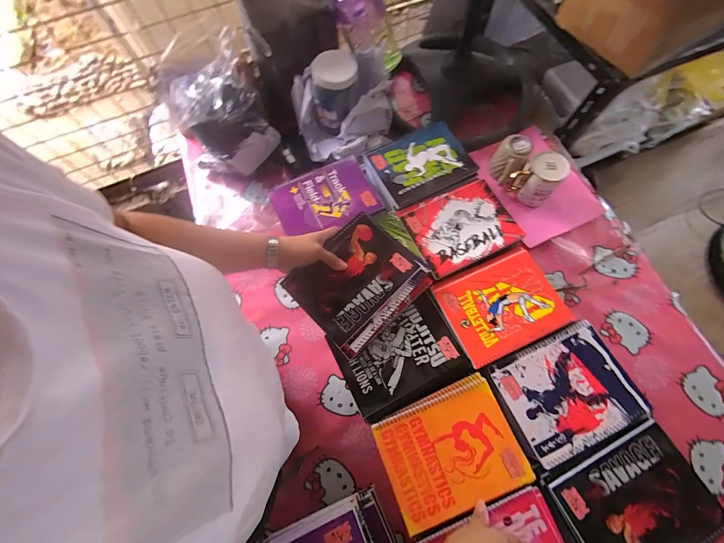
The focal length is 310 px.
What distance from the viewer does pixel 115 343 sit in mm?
200

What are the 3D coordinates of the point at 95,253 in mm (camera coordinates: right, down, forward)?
(-191, -13, 219)

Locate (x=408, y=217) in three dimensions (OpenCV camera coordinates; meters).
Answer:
(0.092, -0.108, 0.606)

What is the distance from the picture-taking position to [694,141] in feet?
3.353

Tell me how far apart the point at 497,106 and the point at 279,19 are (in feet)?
1.817

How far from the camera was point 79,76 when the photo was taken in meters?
0.668

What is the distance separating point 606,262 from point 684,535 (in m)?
0.457

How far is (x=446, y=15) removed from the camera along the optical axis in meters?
0.885

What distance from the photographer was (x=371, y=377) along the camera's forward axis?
508 mm

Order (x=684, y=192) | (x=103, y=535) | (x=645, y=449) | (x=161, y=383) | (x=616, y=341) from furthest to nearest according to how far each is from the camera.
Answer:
1. (x=684, y=192)
2. (x=616, y=341)
3. (x=645, y=449)
4. (x=161, y=383)
5. (x=103, y=535)

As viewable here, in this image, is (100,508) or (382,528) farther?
(382,528)

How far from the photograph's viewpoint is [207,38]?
0.682 metres

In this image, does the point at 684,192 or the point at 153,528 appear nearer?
the point at 153,528

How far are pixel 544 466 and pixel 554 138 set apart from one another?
0.759 meters

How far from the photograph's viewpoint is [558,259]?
2.180 feet

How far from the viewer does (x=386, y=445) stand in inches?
18.64

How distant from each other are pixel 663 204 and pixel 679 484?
0.982 meters

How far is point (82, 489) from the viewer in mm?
152

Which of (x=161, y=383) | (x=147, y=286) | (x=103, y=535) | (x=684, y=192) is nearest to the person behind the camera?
(x=103, y=535)

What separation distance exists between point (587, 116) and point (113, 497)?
0.987 m

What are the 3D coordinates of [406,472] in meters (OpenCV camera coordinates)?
(0.067, 0.302, 0.460)

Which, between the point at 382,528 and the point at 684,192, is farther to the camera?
the point at 684,192

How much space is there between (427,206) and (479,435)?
1.348ft
